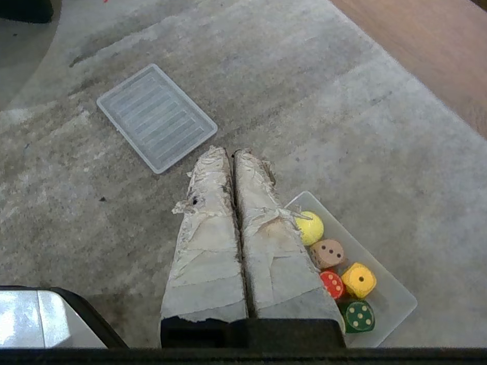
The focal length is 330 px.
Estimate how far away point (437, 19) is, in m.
0.883
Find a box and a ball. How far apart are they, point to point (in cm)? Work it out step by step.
Box: pixel (390, 297), depth: about 58.1 cm
Ball: pixel (310, 227), depth: about 62.1 cm
Difference across the image: about 17.7 cm
Depth difference = 62.1 - 58.1 = 4.0 cm
Distance = sqrt(difference across the image^2 + depth difference^2) = sqrt(17.7^2 + 4.0^2) = 18.1 cm
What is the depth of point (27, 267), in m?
0.693
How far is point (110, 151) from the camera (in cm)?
78.5
